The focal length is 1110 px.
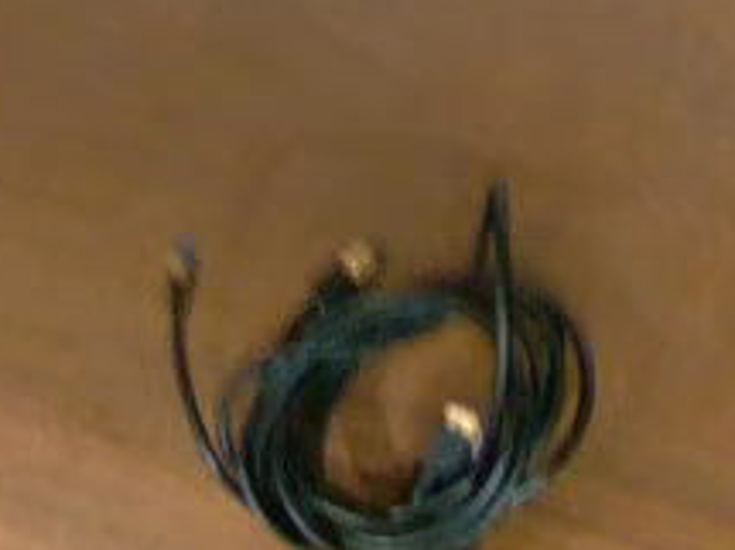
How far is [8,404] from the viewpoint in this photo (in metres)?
0.535

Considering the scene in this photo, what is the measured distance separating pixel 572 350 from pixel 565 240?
0.053 meters

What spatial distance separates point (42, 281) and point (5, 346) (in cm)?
3.7

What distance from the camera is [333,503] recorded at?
1.419 ft

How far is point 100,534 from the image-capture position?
0.485 metres

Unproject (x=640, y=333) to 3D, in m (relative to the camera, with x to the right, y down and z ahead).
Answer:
(0.109, 0.024, 0.436)

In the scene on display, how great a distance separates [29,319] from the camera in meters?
0.553

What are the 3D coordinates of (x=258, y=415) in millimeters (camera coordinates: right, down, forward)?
(-45, 59, 458)

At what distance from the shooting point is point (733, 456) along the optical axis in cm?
40.2

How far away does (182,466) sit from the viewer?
0.485m

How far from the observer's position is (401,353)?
470mm

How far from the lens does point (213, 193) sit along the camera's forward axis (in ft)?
1.788

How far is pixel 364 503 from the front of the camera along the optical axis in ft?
1.447

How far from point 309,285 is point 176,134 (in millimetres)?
123

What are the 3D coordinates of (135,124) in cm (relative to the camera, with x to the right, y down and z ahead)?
(-11.8, -7.5, 58.3)

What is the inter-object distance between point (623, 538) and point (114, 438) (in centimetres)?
23.5
